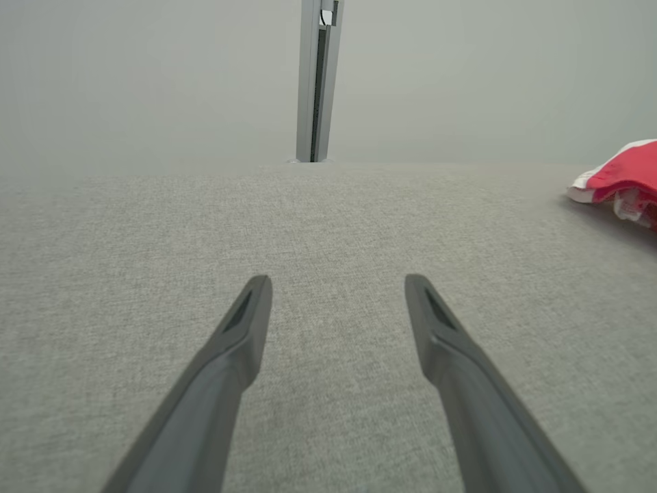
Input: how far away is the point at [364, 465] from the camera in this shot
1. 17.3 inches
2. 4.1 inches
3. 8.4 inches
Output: 2
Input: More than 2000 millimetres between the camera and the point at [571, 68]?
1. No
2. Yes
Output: 1
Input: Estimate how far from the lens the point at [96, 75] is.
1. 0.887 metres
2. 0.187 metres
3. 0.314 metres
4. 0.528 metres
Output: 4
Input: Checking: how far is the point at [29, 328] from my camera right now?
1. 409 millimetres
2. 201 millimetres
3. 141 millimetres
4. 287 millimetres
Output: 3
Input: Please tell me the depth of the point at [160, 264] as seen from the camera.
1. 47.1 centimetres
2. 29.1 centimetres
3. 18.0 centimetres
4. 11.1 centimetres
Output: 3
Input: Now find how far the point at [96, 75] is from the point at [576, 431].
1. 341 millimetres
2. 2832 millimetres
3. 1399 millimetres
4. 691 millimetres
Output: 4
